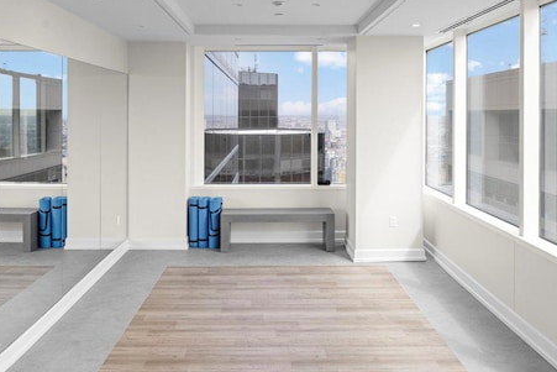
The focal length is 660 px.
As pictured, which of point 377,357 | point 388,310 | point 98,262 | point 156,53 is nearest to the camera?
point 377,357

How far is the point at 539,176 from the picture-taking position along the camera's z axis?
499 centimetres

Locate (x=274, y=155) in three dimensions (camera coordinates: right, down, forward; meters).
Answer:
(-0.05, -0.40, 8.61)

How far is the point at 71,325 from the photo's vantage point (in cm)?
497

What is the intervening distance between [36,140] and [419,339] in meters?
3.10

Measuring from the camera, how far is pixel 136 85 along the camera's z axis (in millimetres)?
7688

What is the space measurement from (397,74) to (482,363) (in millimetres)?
3771

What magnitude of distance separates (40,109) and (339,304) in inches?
113

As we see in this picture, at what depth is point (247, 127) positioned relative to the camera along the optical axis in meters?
8.62

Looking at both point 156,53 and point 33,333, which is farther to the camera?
point 156,53

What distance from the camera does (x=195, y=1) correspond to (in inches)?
228

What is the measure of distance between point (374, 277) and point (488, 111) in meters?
1.92

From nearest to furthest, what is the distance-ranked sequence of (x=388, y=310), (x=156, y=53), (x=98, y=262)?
(x=388, y=310), (x=98, y=262), (x=156, y=53)

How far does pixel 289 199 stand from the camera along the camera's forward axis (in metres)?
8.45

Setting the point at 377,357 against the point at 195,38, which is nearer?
the point at 377,357

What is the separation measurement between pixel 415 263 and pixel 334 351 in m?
2.99

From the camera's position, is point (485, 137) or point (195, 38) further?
point (195, 38)

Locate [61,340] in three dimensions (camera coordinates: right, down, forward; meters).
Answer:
(-1.54, 1.09, 4.63)

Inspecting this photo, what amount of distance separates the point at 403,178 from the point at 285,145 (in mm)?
1928

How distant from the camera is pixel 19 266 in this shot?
4332 mm

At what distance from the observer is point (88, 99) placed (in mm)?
6143

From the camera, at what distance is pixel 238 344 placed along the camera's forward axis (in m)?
4.54

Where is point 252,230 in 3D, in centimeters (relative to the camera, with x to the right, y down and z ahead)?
(-33, 56, 831)
